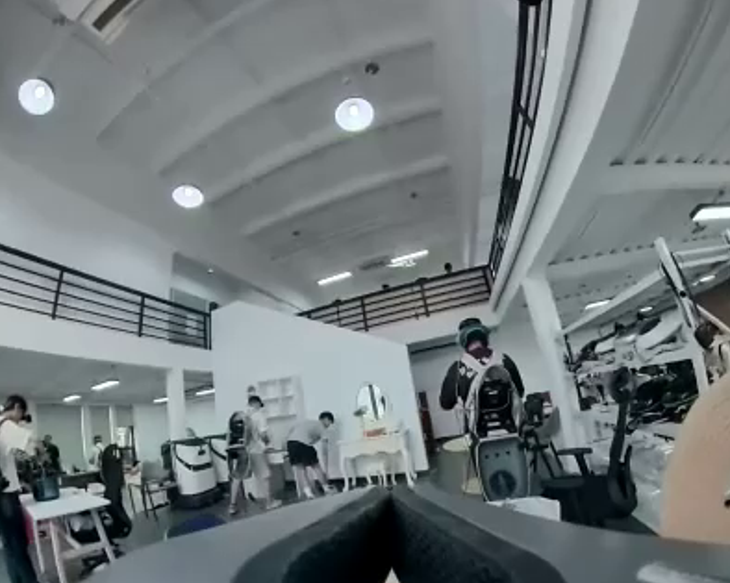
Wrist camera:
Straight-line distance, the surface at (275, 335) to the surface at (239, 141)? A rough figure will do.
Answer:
about 3.8 meters
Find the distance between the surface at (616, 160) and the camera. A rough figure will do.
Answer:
about 1.7 meters
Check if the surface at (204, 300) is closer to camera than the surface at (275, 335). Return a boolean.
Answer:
false
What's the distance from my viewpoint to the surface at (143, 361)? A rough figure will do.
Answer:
about 3.8 meters
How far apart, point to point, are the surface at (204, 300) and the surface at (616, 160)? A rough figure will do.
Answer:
about 8.2 meters
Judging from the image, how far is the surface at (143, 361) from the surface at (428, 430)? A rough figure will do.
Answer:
about 5.2 meters
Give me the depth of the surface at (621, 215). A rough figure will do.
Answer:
about 2.4 meters
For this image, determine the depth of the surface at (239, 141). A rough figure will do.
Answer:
about 5.0 meters
